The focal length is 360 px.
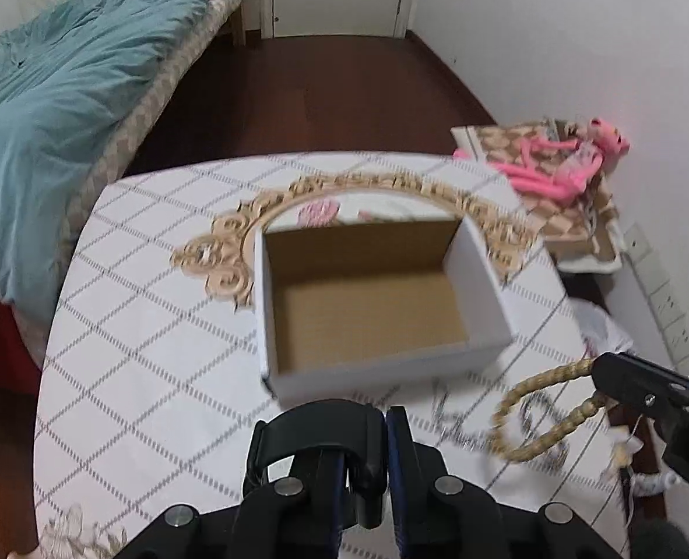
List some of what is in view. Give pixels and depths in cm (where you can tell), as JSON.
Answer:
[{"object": "teal quilt", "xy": [30, 120]}, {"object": "open white cardboard box", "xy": [379, 301], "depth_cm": 32.6}, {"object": "white diamond-pattern cloth", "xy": [140, 336], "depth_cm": 29.4}, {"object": "bracelet", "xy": [537, 417]}]

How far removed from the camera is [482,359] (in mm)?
265

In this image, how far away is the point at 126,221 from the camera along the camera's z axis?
374 millimetres

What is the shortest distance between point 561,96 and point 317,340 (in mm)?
1091

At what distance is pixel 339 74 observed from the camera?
5.167 ft

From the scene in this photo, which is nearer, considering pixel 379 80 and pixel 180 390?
pixel 180 390

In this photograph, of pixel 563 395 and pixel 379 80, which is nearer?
pixel 563 395

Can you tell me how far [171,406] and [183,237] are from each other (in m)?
0.184

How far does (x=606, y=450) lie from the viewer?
0.248 m

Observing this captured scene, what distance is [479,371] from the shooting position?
29.4cm

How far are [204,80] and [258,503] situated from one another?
1952mm

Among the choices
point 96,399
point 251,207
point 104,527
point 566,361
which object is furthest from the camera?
point 251,207

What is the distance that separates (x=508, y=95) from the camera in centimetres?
115.1

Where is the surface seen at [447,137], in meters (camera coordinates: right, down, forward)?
(0.397, -0.571, 1.299)

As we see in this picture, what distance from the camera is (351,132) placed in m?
1.254

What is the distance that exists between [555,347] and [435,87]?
1.653 meters

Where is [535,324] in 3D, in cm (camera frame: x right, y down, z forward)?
(19.4, 4.2, 32.5)

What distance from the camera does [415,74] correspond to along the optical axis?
165.0 cm
